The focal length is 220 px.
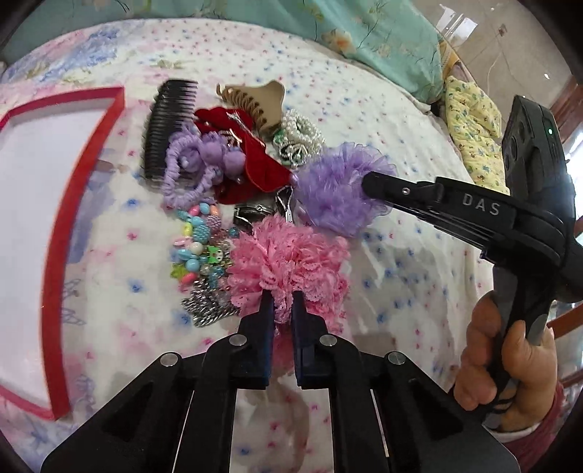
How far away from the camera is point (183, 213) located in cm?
16.6

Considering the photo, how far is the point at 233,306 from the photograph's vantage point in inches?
6.06

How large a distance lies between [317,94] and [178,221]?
0.288 metres

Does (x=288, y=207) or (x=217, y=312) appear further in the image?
(x=288, y=207)

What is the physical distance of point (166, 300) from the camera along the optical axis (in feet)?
0.448

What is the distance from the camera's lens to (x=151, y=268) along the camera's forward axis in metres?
0.139

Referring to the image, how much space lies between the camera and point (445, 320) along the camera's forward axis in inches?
7.06

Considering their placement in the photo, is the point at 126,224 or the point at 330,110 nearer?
the point at 126,224

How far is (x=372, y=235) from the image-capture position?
197 millimetres

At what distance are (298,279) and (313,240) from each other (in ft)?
0.103

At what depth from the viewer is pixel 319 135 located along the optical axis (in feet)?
0.770

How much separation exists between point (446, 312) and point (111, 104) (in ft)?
1.299

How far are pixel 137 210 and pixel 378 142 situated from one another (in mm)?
311

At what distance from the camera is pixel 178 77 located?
231 mm

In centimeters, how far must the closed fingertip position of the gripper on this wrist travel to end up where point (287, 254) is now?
2.7

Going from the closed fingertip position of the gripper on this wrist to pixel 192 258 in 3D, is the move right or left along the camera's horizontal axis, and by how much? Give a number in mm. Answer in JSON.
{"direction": "left", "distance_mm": 64}

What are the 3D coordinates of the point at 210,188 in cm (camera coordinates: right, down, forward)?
(-6.0, -4.3, 18.1)

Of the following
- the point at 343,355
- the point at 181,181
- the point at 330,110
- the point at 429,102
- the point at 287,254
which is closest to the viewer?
the point at 343,355

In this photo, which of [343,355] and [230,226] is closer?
[343,355]

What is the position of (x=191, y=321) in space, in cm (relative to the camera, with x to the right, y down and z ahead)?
(-6.1, 5.6, 13.8)

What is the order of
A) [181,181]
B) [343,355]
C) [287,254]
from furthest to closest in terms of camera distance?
1. [181,181]
2. [287,254]
3. [343,355]

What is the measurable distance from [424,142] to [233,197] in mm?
414

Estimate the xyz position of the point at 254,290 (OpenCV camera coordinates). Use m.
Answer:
(-0.015, 0.030, 0.130)

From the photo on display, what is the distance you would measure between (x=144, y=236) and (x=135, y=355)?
8.5 centimetres

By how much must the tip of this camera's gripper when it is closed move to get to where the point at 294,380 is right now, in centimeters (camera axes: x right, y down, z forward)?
(1.0, 6.2, 0.2)

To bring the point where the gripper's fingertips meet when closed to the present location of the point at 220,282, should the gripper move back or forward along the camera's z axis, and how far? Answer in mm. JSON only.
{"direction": "forward", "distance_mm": 25}

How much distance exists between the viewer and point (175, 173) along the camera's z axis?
0.151 m
